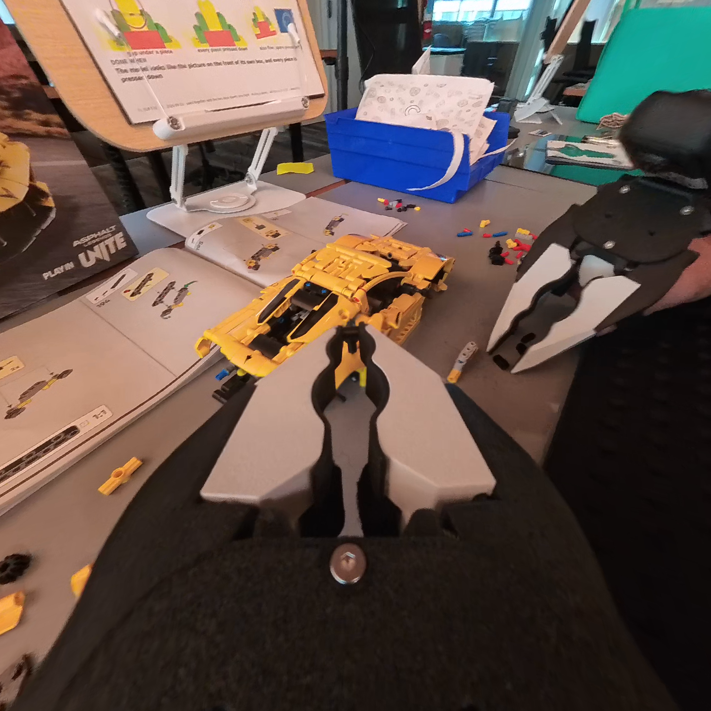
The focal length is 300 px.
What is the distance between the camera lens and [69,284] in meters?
0.336

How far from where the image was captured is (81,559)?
16.6cm

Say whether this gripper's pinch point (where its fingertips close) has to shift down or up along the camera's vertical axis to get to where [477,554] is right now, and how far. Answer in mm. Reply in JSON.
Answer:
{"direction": "down", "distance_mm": 48}

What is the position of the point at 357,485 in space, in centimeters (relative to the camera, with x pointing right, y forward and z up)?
(0.2, 19.3, -8.4)

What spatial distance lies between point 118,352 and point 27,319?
13.3 cm

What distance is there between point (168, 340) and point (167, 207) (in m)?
0.348

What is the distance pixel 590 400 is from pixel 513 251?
26.0 centimetres

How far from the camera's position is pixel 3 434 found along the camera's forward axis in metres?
0.210

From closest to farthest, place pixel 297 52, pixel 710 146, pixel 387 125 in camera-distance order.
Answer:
1. pixel 710 146
2. pixel 297 52
3. pixel 387 125

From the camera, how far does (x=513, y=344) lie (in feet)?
0.930

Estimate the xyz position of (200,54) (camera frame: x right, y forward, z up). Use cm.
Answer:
(-17.5, 33.6, 34.0)

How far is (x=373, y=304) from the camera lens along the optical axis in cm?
28.5

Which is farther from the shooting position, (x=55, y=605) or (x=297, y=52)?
(x=297, y=52)

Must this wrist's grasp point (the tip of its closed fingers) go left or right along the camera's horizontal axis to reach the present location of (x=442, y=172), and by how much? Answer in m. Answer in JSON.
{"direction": "right", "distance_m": 0.143}

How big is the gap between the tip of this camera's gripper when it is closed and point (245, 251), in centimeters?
27.5

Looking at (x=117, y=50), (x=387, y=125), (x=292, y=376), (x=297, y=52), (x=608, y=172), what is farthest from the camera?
(x=608, y=172)

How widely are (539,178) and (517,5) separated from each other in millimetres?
7225

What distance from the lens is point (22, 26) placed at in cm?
25.1

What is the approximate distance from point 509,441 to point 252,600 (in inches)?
2.57

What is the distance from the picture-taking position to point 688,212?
19.9cm

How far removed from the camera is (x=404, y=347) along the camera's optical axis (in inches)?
11.09

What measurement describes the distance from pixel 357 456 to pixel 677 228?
26.4 centimetres

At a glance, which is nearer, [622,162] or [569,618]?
[569,618]

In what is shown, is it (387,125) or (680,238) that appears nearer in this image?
(680,238)

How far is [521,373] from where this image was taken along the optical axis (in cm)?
25.9

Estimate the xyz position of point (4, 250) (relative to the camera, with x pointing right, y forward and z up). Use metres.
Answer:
(-0.335, 0.285, 0.100)

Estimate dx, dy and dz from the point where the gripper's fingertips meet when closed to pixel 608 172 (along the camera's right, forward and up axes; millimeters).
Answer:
(558, 504, 390)
